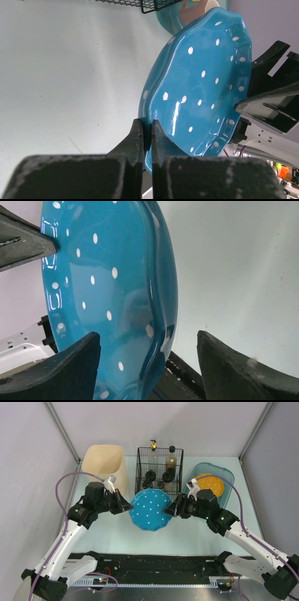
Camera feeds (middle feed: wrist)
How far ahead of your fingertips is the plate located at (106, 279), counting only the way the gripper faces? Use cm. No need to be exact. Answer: around 4 centimetres
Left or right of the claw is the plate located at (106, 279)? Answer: left
